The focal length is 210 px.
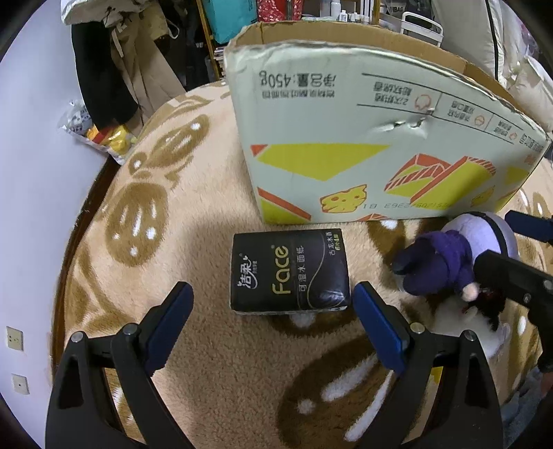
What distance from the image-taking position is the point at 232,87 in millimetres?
60

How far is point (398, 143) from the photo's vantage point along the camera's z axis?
7.7 centimetres

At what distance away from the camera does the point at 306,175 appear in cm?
9.9

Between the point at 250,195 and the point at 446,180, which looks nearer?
the point at 446,180

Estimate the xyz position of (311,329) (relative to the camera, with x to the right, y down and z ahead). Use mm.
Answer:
(23, 62, 115)

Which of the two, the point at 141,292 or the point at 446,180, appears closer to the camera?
the point at 446,180

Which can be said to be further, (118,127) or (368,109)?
(118,127)

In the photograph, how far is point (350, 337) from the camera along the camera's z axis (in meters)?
0.109

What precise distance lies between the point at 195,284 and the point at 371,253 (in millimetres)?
122

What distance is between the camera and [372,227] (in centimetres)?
13.8

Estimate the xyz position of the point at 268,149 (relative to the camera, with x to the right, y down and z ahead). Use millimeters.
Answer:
(-2, -31, 85)

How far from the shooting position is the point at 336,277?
0.347 ft

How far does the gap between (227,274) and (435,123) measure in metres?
0.146

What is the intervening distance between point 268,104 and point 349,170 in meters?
0.051

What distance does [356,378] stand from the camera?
3.82 inches

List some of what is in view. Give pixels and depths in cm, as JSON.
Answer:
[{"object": "black tissue pack", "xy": [289, 272], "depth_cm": 10.8}]

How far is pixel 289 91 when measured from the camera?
6.1cm

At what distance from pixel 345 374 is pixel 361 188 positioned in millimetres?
110
